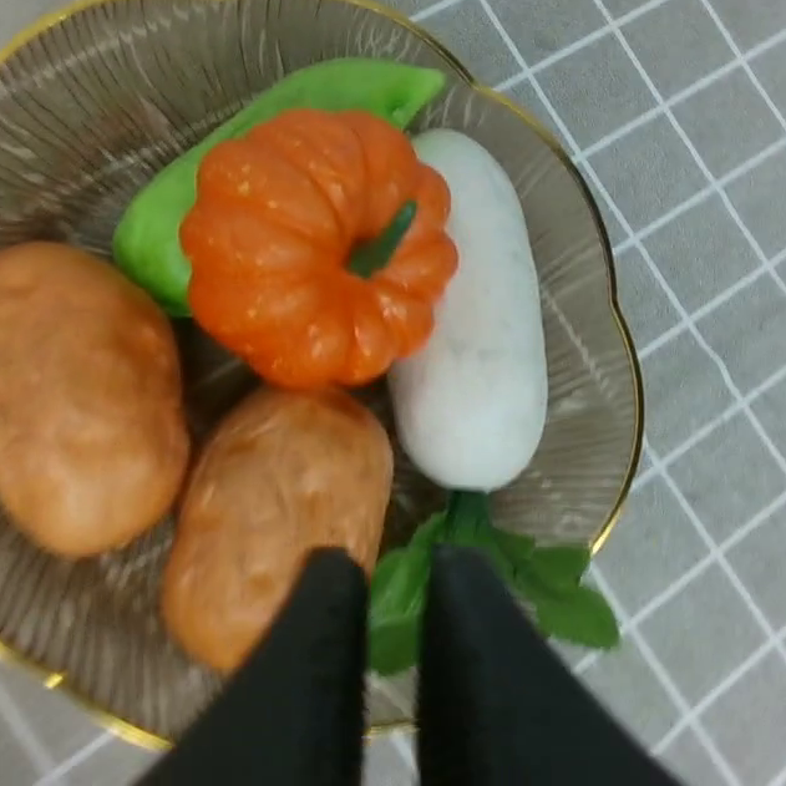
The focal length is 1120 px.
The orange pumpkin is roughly 7.2 centimeters across.
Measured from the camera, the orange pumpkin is 29.3 centimeters away.
